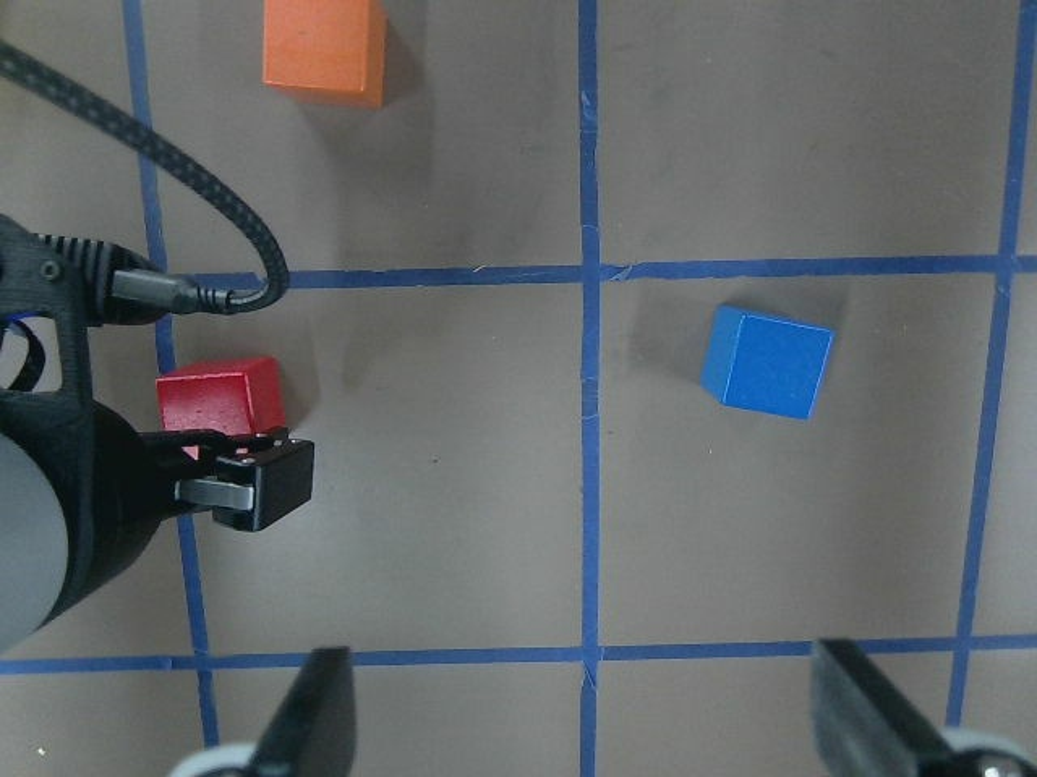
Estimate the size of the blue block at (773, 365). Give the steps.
Actual size ≈ 6.3 cm
Opposite edges: (708, 351), (822, 377)
Apparent size = √((822 − 708)² + (377 − 351)²) = 117 px
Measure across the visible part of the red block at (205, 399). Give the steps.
Actual size ≈ 6.5 cm
Opposite edges: (158, 403), (281, 393)
Apparent size = √((281 − 158)² + (403 − 393)²) = 123 px
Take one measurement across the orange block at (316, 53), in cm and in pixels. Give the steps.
Actual size ≈ 5.7 cm
Opposite edges: (264, 53), (383, 53)
Apparent size = 383 − 264 = 119 px
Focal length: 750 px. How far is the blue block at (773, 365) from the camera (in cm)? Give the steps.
Distance from the camera = focal length × actual size / apparent size = 750 × 6.3 / 117 = 40.4 cm
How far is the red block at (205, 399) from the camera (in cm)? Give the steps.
Distance from the camera = focal length × actual size / apparent size = 750 × 6.5 / 123 = 39.6 cm
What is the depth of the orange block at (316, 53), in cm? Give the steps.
Distance from the camera = focal length × actual size / apparent size = 750 × 5.7 / 119 = 35.9 cm
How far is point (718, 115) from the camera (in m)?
0.412
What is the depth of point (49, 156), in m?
0.412
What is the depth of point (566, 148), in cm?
41.4
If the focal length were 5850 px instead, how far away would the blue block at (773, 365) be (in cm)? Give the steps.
Distance from the camera = focal length × actual size / apparent size = 5850 × 6.3 / 117 = 315.0 cm
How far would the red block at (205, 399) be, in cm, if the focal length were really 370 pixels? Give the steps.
Distance from the camera = focal length × actual size / apparent size = 370 × 6.5 / 123 = 19.6 cm
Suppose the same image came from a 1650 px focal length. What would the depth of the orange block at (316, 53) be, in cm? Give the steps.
Distance from the camera = focal length × actual size / apparent size = 1650 × 5.7 / 119 = 79.0 cm
